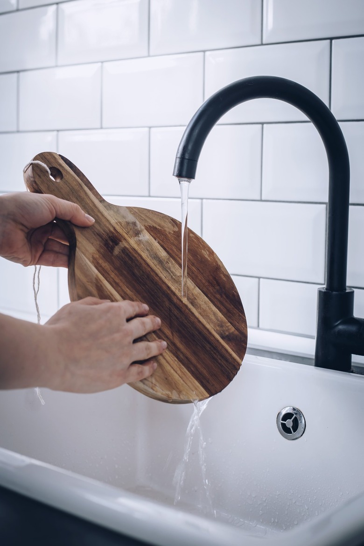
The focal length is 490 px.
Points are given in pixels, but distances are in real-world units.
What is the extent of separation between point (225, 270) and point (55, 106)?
1.85 ft

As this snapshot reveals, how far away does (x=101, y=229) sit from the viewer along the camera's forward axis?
2.07ft

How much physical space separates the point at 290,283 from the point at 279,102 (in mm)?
285

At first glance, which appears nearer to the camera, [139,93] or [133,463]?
[133,463]

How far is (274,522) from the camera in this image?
637 mm

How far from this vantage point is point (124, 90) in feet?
2.94

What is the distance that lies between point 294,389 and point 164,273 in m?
0.24

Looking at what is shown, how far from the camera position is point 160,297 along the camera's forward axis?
0.62 m

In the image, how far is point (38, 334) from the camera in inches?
17.6

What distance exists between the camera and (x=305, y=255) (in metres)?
0.77

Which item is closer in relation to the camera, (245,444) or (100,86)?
(245,444)

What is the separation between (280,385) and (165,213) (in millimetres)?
375

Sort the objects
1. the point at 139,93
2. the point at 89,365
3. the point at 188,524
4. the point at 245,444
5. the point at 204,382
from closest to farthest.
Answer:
1. the point at 188,524
2. the point at 89,365
3. the point at 204,382
4. the point at 245,444
5. the point at 139,93

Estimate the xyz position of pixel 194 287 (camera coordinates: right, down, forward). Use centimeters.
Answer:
(2, 2, 64)

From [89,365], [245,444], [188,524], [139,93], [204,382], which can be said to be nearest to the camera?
[188,524]

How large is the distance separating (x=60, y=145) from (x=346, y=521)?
0.87 metres

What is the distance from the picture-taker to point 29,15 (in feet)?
3.25

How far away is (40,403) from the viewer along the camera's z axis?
0.74 meters

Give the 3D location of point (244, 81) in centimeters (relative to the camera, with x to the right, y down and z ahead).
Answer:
(7, -22, 57)

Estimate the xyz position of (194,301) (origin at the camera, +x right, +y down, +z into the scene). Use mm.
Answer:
(16, 36, 627)

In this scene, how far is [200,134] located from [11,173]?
0.65 metres

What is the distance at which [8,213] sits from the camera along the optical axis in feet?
2.08

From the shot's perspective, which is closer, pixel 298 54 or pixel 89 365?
pixel 89 365
